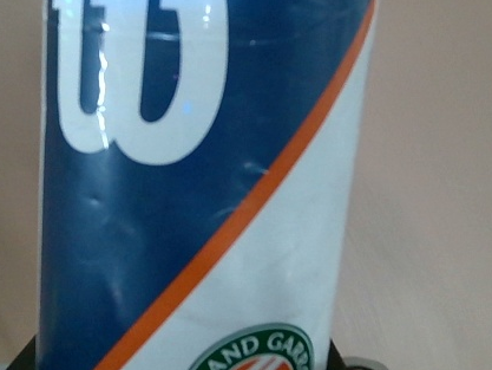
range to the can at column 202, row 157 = 8.5cm
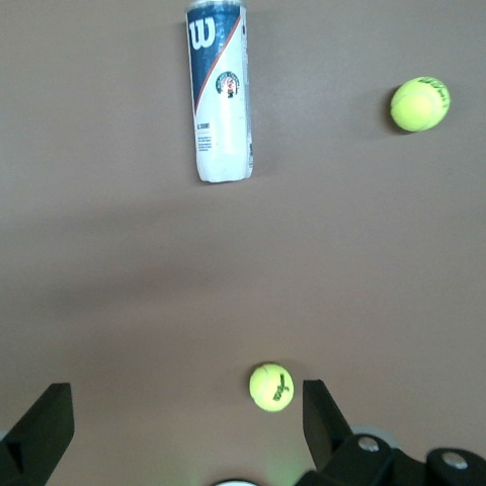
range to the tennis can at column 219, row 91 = 47.0cm
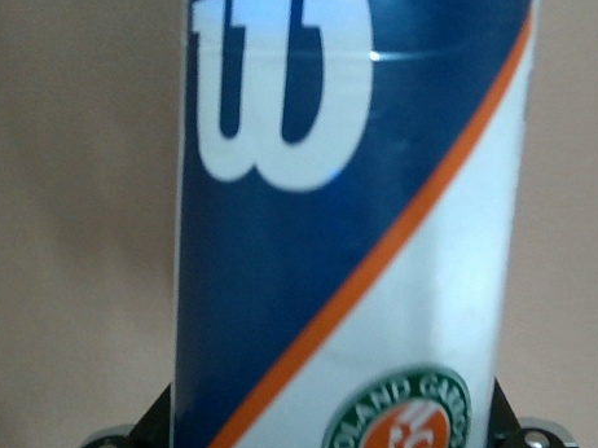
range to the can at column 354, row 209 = 8.0cm
